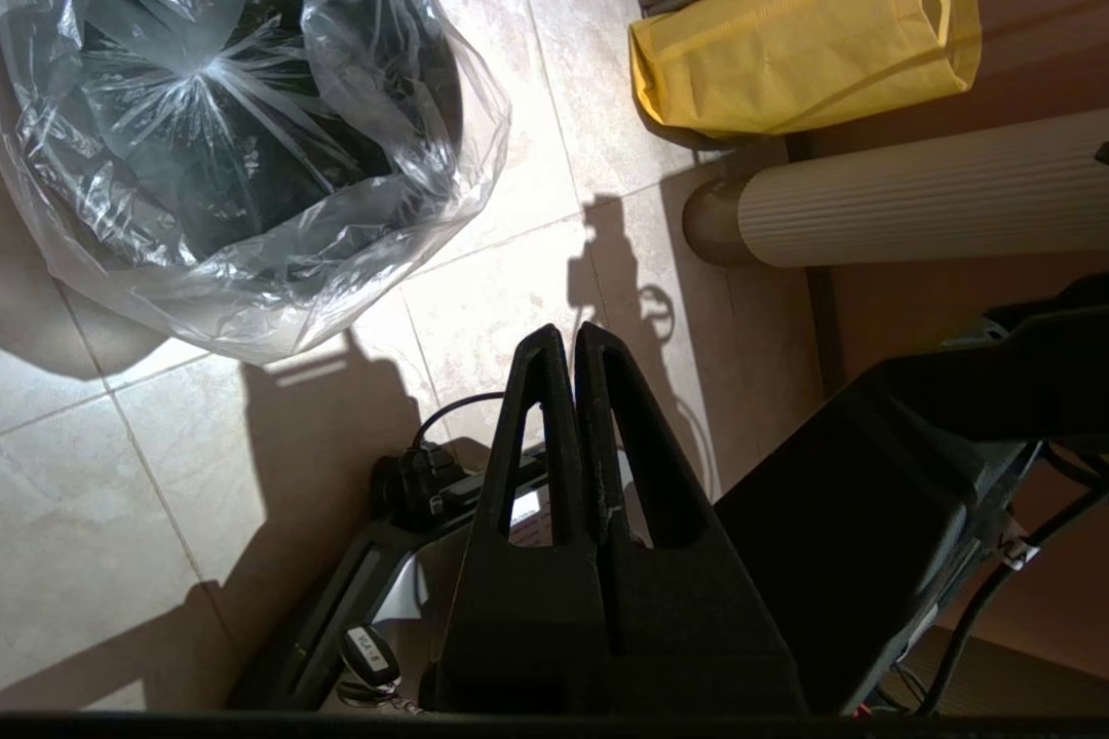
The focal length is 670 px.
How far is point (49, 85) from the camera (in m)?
0.291
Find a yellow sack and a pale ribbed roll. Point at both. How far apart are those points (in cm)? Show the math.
Yellow sack: pixel (748, 65), depth ≈ 84.1 cm
Pale ribbed roll: pixel (1003, 191), depth ≈ 72.0 cm
Offset across the image ≈ 30.5 cm
Depth offset = 84.1 - 72.0 = 12.1 cm
Straight-line distance = √(offset across the image² + depth offset²) = √(30.5² + 12.1²) = 32.8 cm
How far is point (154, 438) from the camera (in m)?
0.602
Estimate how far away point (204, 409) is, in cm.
62.8
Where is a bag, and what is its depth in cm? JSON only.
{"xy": [250, 142], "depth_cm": 47.2}
